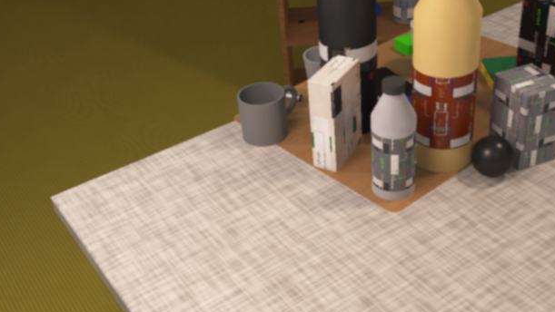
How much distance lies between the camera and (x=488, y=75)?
4.019ft

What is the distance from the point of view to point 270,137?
44.28 inches

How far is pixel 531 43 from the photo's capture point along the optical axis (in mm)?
1118

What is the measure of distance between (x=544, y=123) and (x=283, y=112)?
0.383 meters

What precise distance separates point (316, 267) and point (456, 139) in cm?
28.2

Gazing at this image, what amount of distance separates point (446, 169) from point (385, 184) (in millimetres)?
110

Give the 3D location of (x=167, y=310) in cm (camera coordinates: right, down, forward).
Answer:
(-13.2, 18.6, 85.7)

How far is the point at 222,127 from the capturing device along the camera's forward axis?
1193 mm

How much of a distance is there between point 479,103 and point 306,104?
0.941 ft

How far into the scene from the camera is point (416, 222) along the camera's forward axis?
0.950 meters

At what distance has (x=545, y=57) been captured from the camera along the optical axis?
1.106 m

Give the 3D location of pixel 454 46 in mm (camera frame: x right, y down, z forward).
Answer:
(229, -141, 923)

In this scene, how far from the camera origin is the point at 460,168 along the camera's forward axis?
1.038m

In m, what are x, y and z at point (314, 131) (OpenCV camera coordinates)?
(0.054, -0.035, 1.039)

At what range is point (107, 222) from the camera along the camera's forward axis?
1.008 meters

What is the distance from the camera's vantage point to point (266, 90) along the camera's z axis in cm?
115.6
